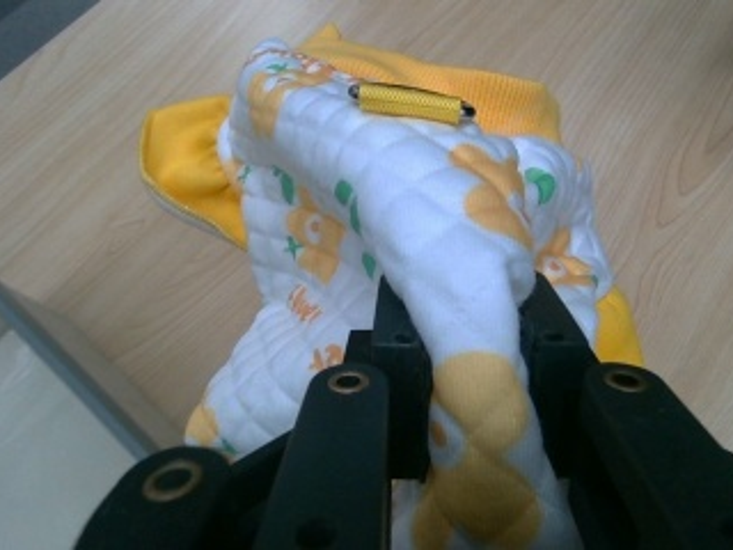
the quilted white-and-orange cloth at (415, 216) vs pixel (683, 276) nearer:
the quilted white-and-orange cloth at (415, 216)
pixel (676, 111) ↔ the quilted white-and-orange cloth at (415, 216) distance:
32.6 centimeters
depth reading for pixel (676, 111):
32.1 centimeters
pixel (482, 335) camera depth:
7.7 centimeters
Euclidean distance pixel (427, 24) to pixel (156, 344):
29.7 centimeters
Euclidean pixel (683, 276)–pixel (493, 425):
26.9 centimeters
